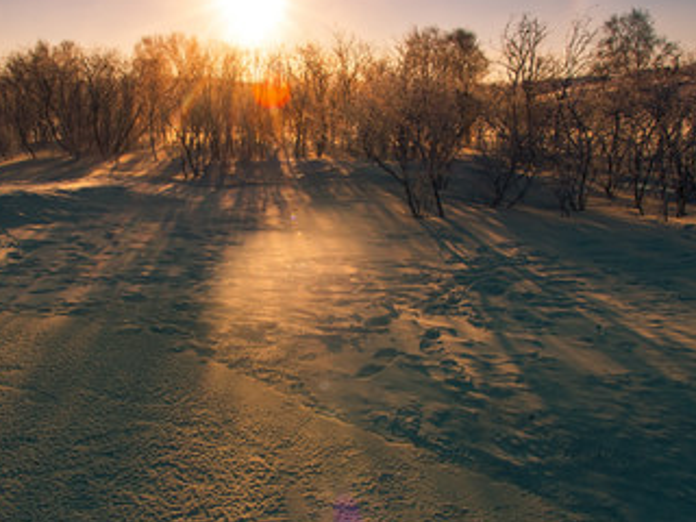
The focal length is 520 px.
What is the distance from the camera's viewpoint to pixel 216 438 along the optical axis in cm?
295

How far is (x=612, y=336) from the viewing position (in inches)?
194

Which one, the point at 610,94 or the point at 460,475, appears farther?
the point at 610,94

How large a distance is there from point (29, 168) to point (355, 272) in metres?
18.1

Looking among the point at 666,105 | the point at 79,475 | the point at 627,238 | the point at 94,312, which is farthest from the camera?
the point at 666,105

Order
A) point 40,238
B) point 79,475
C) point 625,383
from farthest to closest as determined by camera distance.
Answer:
point 40,238
point 625,383
point 79,475

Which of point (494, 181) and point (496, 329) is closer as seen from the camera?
point (496, 329)

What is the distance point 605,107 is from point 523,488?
462 inches

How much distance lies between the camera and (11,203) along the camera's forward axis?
30.3 feet

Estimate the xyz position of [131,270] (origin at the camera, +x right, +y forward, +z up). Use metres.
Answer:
(-2.82, 6.49, -0.13)

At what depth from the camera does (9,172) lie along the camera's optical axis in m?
18.1

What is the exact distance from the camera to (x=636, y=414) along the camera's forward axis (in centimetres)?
353

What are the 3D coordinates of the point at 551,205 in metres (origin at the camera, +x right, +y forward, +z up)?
(4.81, 13.40, 1.30)

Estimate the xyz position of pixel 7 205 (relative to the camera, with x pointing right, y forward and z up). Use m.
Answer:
(-6.34, 9.10, 1.03)

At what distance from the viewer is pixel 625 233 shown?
9919 millimetres

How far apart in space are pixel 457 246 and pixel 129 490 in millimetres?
7252

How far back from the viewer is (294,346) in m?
4.34

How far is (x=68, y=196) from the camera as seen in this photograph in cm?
1073

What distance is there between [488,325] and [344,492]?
2.97m

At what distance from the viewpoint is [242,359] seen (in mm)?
4030

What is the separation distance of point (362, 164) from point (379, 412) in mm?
16725

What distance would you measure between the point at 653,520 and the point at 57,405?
3.33 metres

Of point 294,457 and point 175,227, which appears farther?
point 175,227
